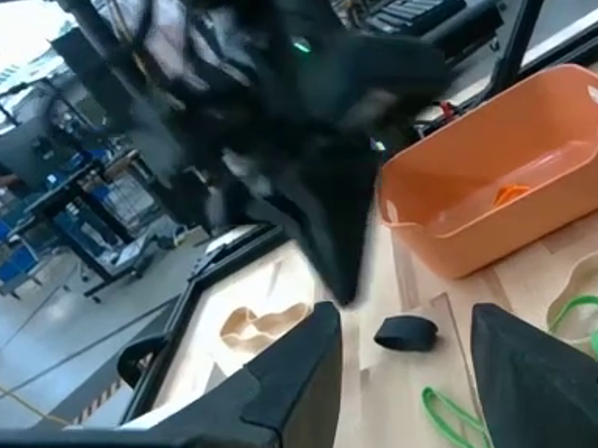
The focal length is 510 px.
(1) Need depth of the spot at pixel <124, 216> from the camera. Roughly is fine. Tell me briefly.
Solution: 17 feet or so.
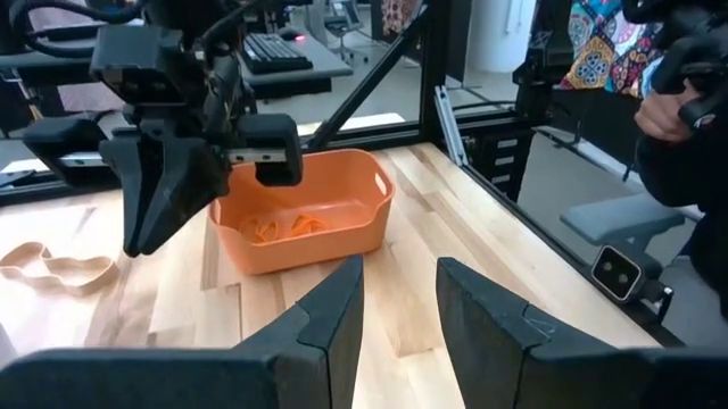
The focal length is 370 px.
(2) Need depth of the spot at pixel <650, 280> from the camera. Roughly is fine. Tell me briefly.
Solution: 1 foot or so.
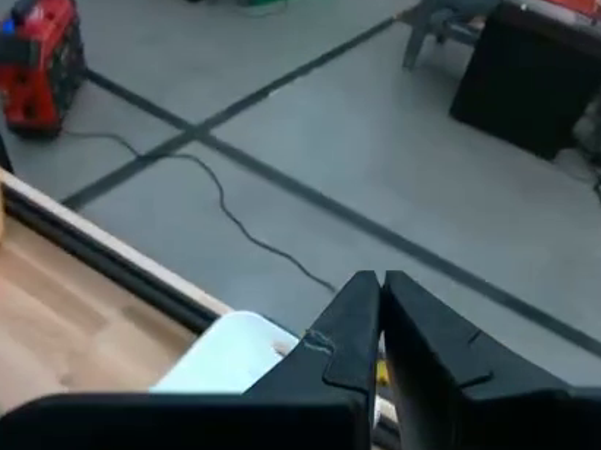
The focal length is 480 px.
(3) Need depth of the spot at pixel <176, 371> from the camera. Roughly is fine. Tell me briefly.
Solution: 1 foot or so.
